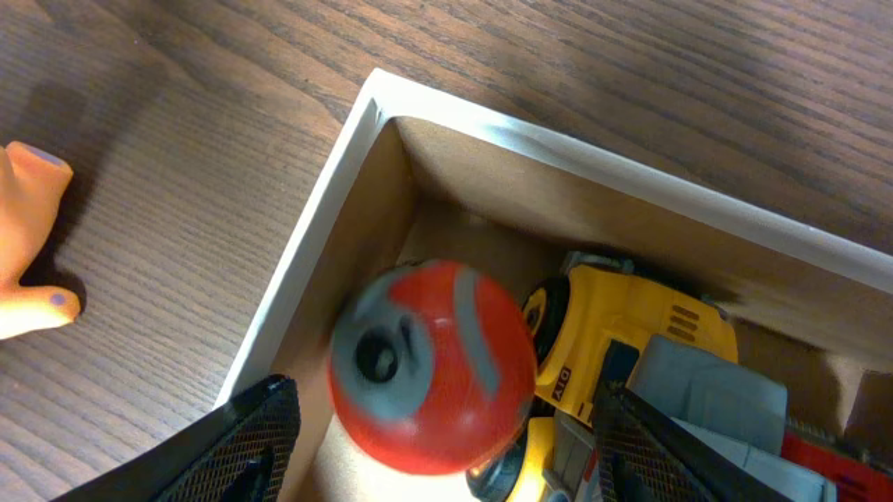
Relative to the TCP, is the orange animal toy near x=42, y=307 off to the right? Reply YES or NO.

NO

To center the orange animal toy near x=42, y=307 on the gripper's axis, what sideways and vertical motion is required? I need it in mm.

left by 155 millimetres, down by 22 millimetres

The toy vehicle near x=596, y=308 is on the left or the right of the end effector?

right

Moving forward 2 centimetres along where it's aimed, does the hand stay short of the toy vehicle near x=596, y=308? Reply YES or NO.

YES

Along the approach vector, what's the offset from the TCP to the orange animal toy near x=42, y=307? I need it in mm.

75 millimetres

